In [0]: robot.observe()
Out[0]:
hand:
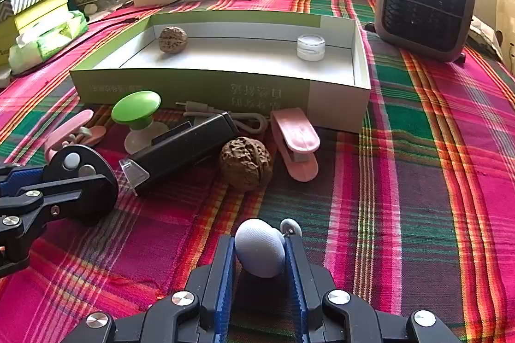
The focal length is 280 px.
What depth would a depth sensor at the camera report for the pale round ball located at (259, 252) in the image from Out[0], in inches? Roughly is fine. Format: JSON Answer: {"value_in": 4}
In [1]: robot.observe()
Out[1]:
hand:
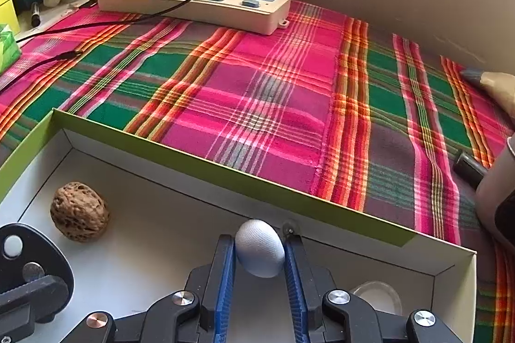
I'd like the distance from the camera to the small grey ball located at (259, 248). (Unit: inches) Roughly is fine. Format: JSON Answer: {"value_in": 4}
